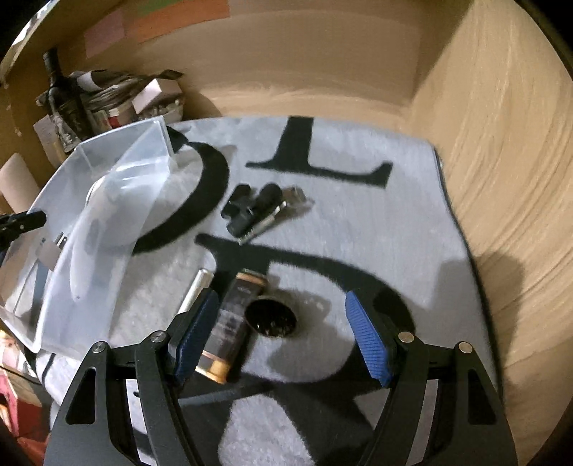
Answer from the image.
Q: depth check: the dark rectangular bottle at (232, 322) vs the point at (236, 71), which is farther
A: The point at (236, 71) sits farther back.
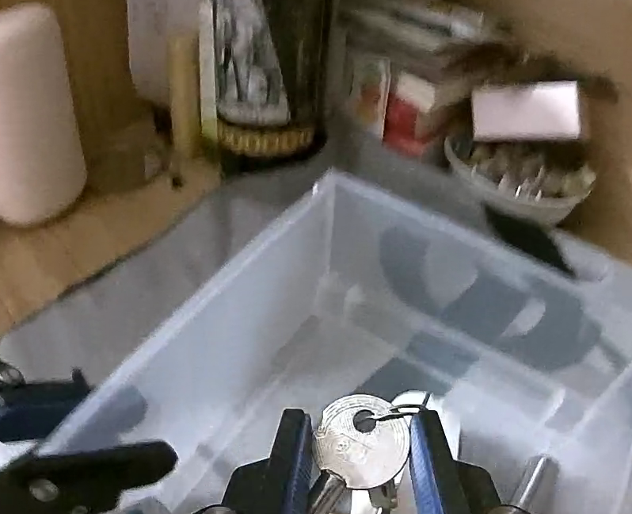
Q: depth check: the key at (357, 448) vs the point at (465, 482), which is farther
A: The key at (357, 448) sits farther back.
